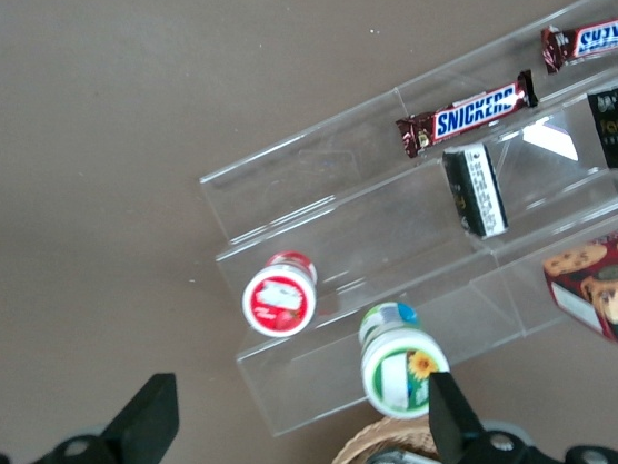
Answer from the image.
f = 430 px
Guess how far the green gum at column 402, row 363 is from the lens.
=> Close to 267 millimetres.
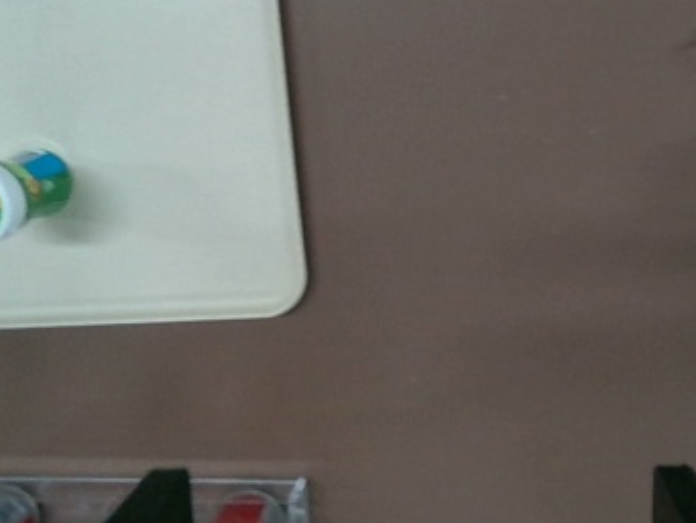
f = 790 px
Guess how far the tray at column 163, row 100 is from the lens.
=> Close to 583 millimetres.
